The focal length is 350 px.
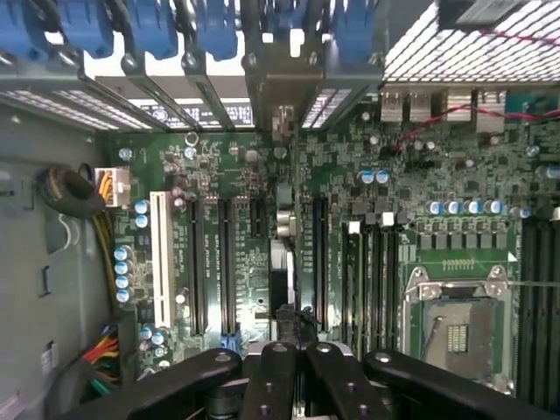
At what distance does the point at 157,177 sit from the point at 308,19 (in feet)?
0.489

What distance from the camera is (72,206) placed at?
0.542 feet

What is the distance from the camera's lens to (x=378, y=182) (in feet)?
0.727

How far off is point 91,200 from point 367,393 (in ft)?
0.529

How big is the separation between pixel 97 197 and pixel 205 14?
0.408 ft

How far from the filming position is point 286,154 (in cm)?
22.6

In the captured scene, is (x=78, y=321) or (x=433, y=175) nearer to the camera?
(x=78, y=321)

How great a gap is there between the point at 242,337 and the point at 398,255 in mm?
118

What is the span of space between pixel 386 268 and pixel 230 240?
0.346ft

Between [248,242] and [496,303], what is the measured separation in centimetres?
17.6

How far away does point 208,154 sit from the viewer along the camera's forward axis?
224mm

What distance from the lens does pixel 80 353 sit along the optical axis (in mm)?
186

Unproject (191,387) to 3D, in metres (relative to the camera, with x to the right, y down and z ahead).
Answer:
(-0.023, 0.045, 0.089)

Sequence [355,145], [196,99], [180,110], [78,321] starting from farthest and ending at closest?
1. [355,145]
2. [78,321]
3. [180,110]
4. [196,99]

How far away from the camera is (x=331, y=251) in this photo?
0.229 m

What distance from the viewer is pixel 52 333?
0.173 meters

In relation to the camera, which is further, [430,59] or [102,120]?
[102,120]

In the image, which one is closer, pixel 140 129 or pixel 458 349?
pixel 140 129

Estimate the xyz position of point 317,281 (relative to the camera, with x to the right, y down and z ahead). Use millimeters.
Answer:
(25, 45, 229)

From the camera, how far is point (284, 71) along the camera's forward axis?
0.119 meters

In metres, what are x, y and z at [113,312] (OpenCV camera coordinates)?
(-0.110, 0.065, 0.226)

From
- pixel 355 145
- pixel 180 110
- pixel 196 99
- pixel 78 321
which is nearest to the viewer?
pixel 196 99

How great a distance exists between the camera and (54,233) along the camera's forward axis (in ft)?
0.578
